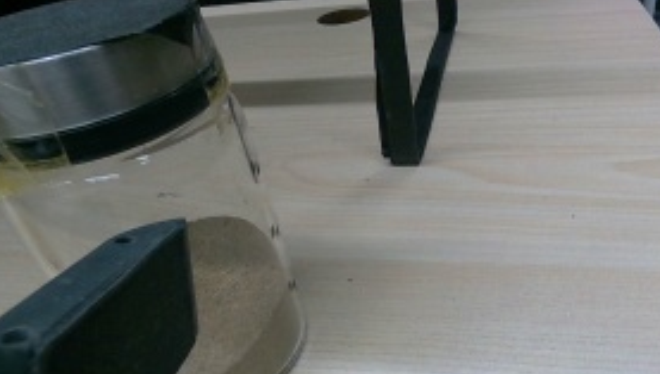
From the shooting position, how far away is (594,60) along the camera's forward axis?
30.9cm

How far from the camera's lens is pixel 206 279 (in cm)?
12.9

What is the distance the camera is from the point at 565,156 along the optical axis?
228 mm

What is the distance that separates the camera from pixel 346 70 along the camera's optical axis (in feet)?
1.200

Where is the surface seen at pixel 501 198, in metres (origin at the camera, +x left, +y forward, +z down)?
(-0.072, 0.210, 0.005)

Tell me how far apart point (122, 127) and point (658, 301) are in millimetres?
158

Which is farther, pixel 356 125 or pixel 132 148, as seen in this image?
pixel 356 125

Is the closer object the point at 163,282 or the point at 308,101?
the point at 163,282

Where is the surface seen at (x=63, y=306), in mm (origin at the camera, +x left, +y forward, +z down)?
(30, 62, 14)

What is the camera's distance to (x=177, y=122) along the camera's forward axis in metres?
0.112

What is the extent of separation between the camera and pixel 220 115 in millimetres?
122

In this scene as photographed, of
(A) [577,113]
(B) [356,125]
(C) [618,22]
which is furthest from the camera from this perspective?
(C) [618,22]

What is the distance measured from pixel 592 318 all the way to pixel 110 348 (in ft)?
0.457

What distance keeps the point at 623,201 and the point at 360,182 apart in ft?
0.370

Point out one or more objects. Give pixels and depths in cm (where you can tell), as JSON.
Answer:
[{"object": "black shelf leg", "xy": [391, 48], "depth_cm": 21.0}, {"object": "black-lidded glass jar", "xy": [115, 191]}]

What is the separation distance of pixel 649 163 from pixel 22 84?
22.3cm

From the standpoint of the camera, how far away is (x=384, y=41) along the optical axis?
8.22 inches

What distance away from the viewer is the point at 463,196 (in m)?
0.217
